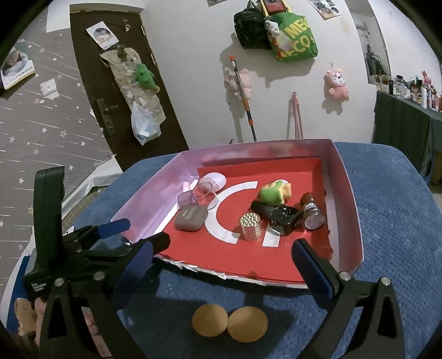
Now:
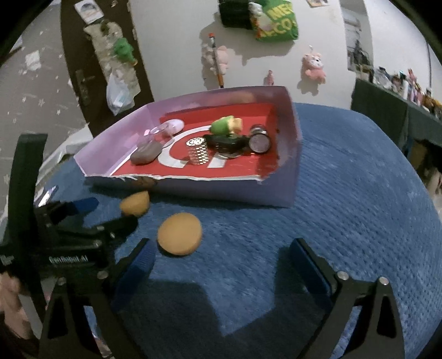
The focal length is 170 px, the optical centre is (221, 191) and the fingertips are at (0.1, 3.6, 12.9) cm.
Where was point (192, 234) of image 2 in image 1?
[259, 328]
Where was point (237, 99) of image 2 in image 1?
[280, 153]
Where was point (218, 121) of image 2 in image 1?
[268, 189]
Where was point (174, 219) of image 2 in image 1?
[242, 315]
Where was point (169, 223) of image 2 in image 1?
[236, 319]
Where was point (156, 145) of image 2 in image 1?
[202, 212]
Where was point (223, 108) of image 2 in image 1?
[265, 162]
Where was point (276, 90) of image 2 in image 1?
[322, 143]
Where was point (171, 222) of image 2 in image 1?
[239, 318]
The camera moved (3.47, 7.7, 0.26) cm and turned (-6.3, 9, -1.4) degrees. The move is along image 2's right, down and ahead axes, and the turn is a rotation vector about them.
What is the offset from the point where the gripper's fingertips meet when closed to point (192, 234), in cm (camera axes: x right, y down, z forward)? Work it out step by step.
Match in image 1: (259, 328)
Lens distortion: too large to triangulate
Depth: about 12.6 cm
Right of the camera = (x - centre x) * depth / focal length = (192 - 221) * 12.6 / 170 = -2.1 cm
Down from the camera = (y - centre y) * depth / focal length = (234 - 191) * 12.6 / 170 = 3.2 cm
Offset = (right, down, depth) - fingertips = (-2.1, 3.2, 12.6) - (0.1, 3.6, 12.9) = (-2.2, -0.4, -0.3) cm
Would closing now pinch that exact spot? maybe
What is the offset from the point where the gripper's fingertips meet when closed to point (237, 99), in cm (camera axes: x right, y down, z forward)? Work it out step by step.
Match in image 1: (280, 153)
Lens distortion: too large to triangulate
Depth: about 28.9 cm
Right of the camera: about 3.0 cm
Down from the camera: about -17.5 cm
Offset = (right, down, depth) - fingertips = (3.0, -17.5, 28.9) - (0.1, 3.6, 12.9) = (2.9, -21.1, 16.0) cm
Would closing now pinch that exact spot? no
